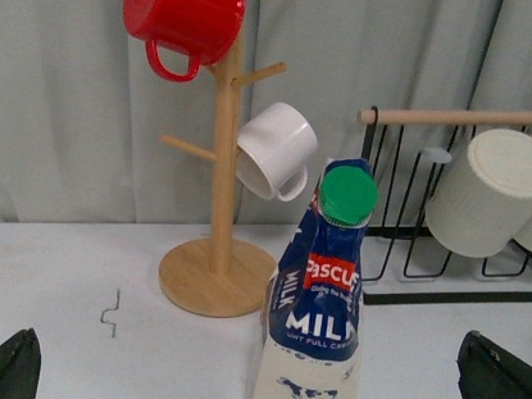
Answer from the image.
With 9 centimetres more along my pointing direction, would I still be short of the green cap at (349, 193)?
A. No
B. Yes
B. Yes
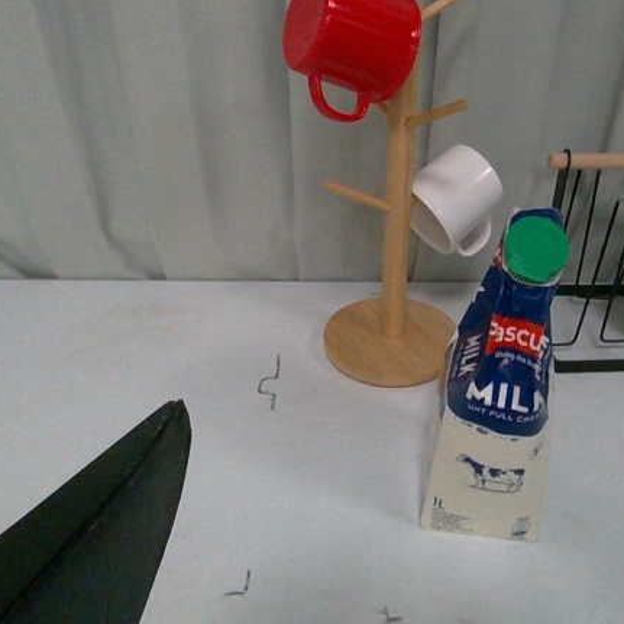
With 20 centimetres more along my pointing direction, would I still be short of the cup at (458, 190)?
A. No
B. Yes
B. Yes
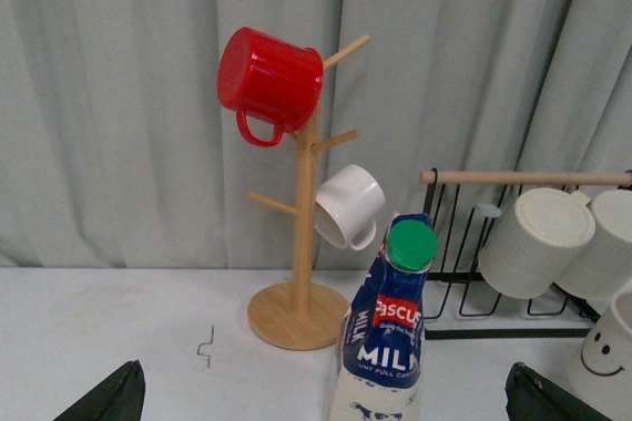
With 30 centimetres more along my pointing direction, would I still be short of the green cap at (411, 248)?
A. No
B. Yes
A. No
